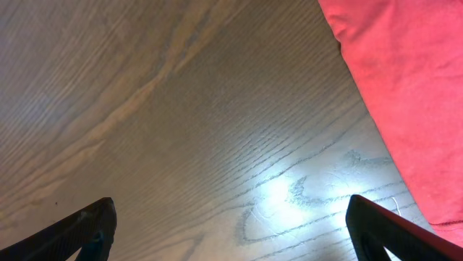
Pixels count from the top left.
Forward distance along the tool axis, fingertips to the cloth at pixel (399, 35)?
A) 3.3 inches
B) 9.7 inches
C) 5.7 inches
C)
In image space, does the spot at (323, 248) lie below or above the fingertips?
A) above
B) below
B)
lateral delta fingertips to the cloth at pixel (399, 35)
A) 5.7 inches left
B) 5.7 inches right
B)
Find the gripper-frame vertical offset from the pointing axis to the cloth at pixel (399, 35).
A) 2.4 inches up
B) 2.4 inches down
A)
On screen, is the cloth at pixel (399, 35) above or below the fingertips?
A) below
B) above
B)
